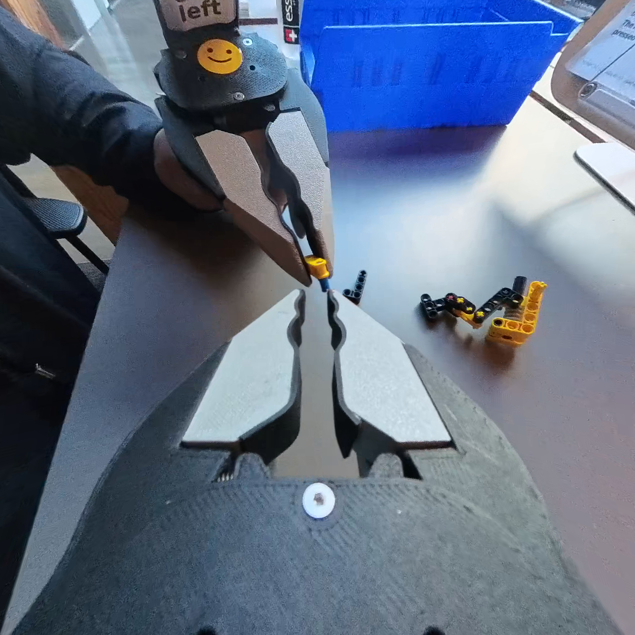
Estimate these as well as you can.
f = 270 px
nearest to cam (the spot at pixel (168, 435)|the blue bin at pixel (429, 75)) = spot at pixel (168, 435)
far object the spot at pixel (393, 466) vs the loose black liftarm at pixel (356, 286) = loose black liftarm at pixel (356, 286)
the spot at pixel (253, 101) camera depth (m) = 0.155
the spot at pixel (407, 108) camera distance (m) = 0.346
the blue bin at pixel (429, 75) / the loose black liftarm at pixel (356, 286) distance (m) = 0.292
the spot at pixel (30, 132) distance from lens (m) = 0.257
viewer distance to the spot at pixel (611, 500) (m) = 0.150
